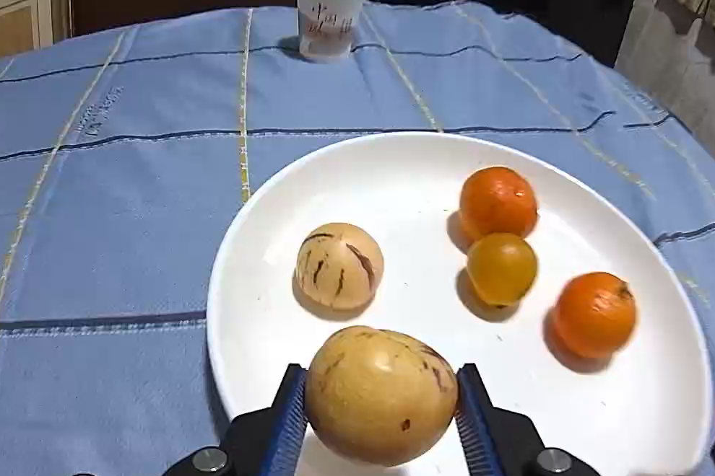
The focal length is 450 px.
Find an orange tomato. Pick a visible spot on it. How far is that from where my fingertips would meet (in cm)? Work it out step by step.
Where the fingertips would meet: pixel (379, 383), depth ≈ 13.1 cm
Orange tomato: pixel (496, 200), depth ≈ 22.9 cm
Forward = object depth - fingertip depth = 22.9 - 13.1 = 9.8 cm
Right of the fingertips ≈ 6.2 cm
Down from the fingertips ≈ -7.0 cm
Distance = sqrt(forward^2 + right^2 + down^2) = sqrt(9.8^2 + 6.2^2 + (-7.0)^2) = 13.5 cm
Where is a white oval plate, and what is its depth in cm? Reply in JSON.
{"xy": [637, 418], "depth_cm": 19.4}
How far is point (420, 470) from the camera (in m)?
0.17
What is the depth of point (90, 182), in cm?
25.5
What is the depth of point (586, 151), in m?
0.38
